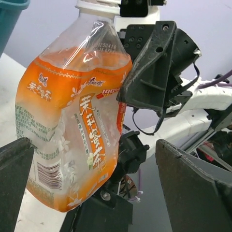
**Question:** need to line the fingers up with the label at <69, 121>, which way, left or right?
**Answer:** left

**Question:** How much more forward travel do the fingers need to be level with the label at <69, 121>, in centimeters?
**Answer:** 1.0

